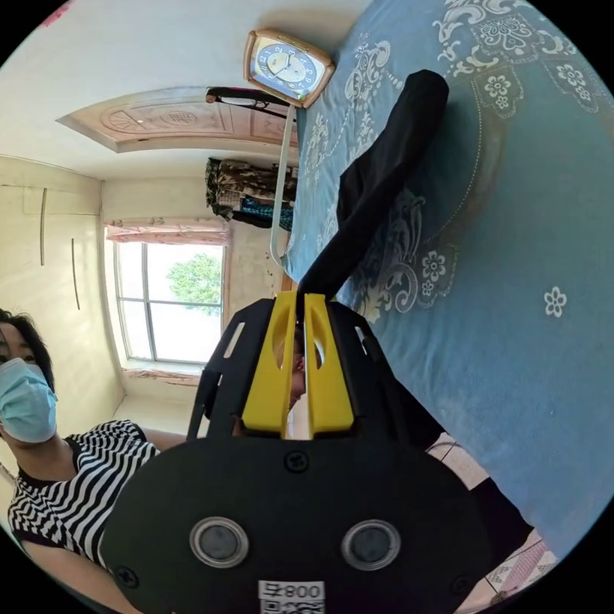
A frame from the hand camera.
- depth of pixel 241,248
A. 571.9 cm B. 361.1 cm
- B.
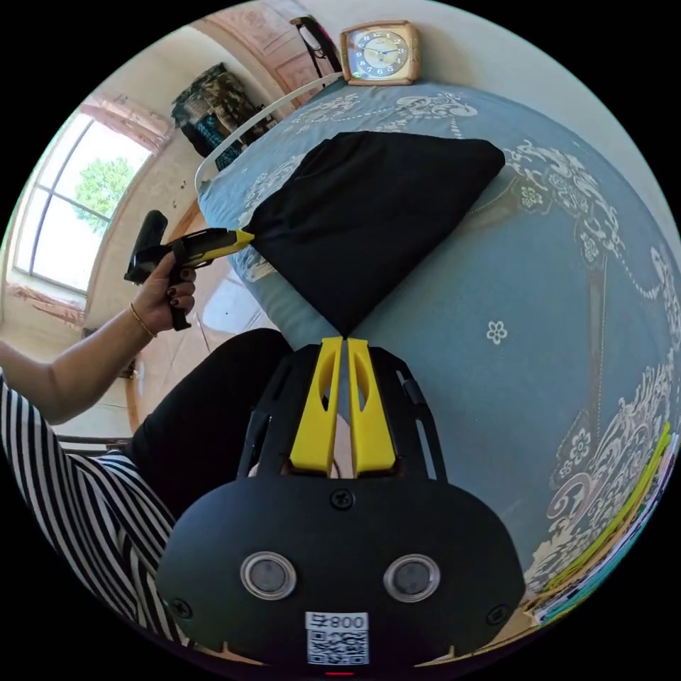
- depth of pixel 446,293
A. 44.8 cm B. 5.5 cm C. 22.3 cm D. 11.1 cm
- C.
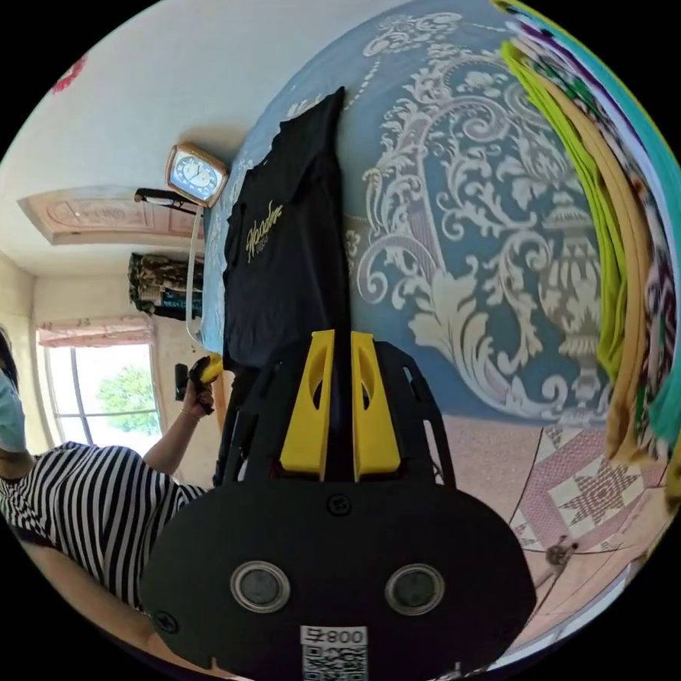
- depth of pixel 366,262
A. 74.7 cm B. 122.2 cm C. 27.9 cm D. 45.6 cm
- C.
